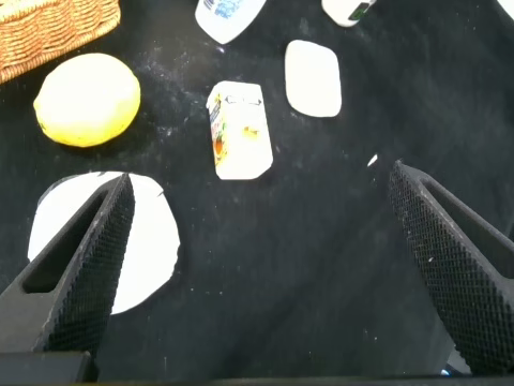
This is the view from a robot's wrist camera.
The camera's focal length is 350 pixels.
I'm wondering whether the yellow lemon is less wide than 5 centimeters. Nope
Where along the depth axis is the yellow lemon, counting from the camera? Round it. Looks like 25 centimeters.
